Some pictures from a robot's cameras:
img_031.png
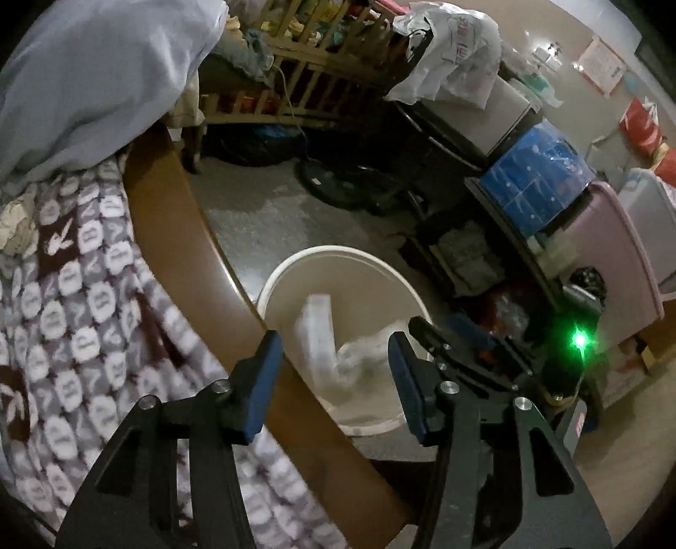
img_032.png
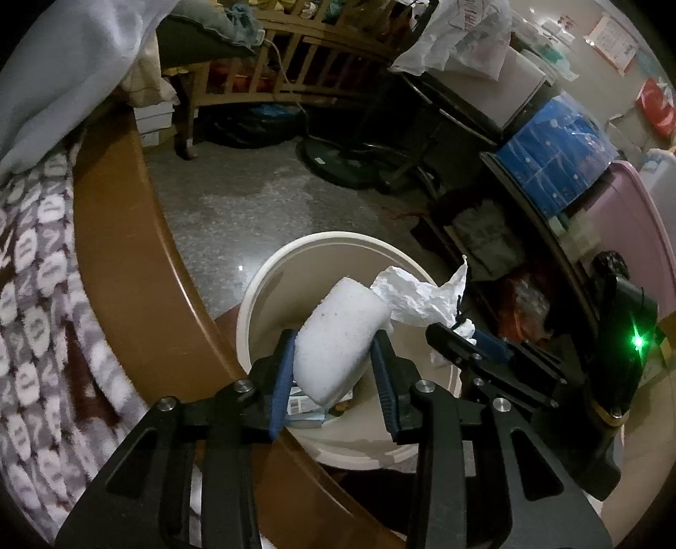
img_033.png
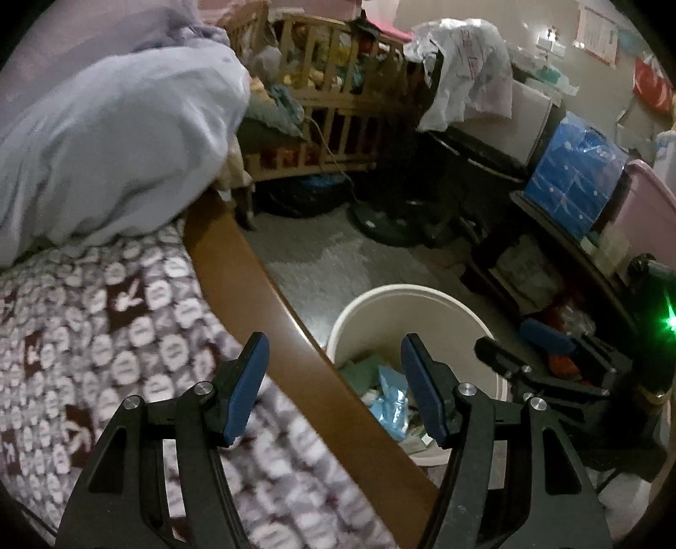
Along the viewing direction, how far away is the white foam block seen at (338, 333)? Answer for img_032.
I'd estimate 10.6 cm.
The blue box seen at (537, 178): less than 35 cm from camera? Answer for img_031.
no
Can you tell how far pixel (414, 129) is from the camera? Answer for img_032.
Roughly 108.6 cm.
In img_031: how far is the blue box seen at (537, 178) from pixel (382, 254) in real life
They're about 65.9 cm apart.
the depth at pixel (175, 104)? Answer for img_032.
I'd estimate 59.0 cm.
